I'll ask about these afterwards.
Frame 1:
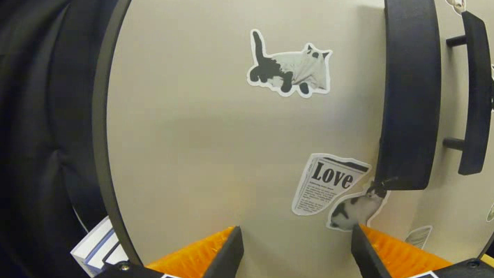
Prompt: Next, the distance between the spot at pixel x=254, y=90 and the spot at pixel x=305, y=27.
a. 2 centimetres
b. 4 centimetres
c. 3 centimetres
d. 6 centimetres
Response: d.

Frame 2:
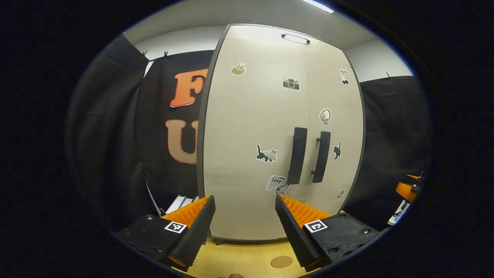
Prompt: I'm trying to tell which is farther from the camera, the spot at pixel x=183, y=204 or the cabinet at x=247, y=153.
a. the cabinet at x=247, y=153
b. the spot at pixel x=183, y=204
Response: b.

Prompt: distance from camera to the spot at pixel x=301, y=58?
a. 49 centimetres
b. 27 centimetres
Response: b.

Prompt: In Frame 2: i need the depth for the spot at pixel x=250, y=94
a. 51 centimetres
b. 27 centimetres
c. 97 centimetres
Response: b.

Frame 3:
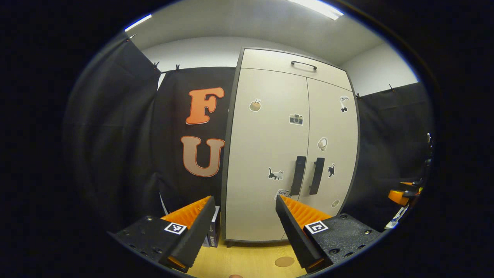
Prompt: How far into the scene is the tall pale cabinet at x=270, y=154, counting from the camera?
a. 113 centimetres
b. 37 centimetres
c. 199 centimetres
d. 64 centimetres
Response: b.

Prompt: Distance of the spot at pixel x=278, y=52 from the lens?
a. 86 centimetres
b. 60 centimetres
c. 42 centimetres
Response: c.

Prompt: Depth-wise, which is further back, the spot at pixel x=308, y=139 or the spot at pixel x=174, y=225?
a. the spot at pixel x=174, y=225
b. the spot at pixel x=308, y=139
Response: b.

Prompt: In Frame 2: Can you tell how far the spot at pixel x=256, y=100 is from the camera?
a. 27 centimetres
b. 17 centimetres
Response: a.

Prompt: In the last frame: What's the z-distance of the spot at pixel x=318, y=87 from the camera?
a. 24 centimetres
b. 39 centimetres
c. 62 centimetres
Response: b.

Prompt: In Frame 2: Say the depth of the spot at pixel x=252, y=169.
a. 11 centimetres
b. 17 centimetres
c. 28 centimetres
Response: c.

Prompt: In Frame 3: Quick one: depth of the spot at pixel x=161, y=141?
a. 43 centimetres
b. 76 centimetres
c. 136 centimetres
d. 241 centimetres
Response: b.

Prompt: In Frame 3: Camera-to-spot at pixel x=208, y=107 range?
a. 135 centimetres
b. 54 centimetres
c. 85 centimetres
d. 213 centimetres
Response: c.

